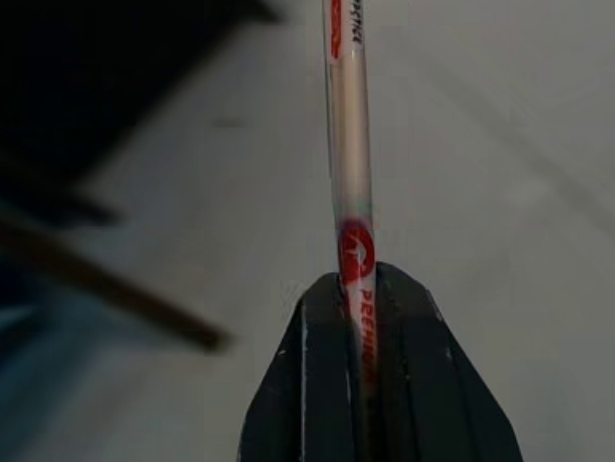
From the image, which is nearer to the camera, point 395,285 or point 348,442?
point 348,442

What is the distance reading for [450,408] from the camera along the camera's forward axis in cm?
7.3

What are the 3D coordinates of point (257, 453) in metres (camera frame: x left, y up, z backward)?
(0.006, -0.025, -0.075)

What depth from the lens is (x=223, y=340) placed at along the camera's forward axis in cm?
115.7

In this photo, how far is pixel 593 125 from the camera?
2.963 feet

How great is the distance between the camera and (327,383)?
0.257 ft

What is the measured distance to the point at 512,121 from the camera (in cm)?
97.9

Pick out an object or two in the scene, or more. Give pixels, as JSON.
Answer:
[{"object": "thin clear straw wrapper", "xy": [344, 93]}]

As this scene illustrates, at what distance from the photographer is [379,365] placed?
0.084m

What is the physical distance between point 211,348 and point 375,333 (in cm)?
102.8

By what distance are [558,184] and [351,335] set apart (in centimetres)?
87.8

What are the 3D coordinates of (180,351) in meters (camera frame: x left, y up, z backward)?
(0.239, -0.225, -1.233)

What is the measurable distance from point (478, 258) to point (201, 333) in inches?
17.82

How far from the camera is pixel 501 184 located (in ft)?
3.094

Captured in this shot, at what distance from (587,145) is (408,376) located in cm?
91.3

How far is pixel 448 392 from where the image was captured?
0.075 metres
